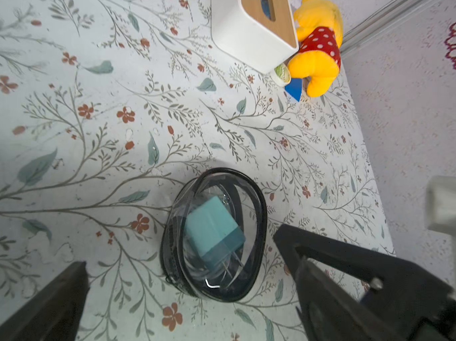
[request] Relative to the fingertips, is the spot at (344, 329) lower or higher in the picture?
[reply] lower
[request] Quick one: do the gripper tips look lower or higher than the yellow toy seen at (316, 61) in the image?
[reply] lower
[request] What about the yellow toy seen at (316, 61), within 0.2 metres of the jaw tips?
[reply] no
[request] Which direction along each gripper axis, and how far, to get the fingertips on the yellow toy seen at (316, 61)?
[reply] right: 0.210 metres, then up: 0.036 metres, then forward: 0.353 metres
